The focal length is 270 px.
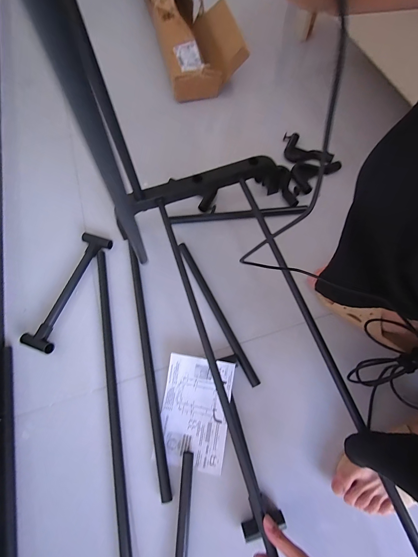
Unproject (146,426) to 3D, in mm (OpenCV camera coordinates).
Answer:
(-133, 317, 563)

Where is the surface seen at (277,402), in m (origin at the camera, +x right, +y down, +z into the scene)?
(0.147, 0.269, 0.572)

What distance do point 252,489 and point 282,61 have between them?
1.17 metres

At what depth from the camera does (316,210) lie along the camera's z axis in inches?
30.95

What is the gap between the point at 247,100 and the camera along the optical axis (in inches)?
38.58

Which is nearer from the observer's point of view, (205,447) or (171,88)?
(205,447)

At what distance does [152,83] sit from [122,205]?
1.667ft

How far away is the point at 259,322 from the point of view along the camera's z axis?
61.3 centimetres

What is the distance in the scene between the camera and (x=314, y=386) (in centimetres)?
58.7

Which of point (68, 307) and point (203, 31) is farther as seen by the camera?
point (203, 31)

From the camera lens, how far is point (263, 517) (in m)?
0.39

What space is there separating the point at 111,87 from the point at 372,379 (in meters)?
1.01

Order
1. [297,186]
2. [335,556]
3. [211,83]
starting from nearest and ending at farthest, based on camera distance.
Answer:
[335,556] < [297,186] < [211,83]

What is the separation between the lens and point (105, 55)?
751 millimetres

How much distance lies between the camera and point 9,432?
0.56 m

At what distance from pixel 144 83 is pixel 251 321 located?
788mm

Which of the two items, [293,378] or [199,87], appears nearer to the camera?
[293,378]

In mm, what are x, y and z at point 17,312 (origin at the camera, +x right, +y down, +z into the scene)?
(-459, 84, 632)

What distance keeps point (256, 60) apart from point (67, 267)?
902 mm

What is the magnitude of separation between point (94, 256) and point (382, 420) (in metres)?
0.74

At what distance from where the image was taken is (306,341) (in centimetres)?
60.2

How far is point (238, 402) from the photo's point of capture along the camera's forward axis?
0.56 m

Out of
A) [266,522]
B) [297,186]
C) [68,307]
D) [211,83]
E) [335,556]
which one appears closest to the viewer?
[266,522]
